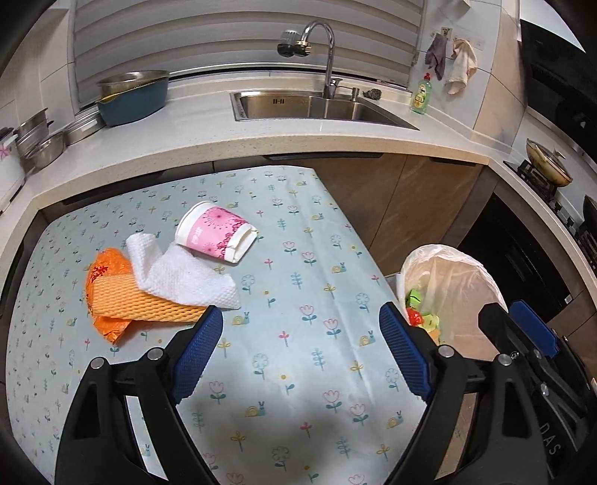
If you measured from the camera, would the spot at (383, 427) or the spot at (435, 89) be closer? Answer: spot at (383, 427)
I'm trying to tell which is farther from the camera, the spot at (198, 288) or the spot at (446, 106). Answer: spot at (446, 106)
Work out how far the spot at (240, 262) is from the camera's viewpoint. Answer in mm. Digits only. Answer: 281
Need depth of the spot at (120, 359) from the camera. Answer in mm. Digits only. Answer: 171
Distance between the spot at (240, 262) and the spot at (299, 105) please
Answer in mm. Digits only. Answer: 788
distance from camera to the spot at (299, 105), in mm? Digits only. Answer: 810
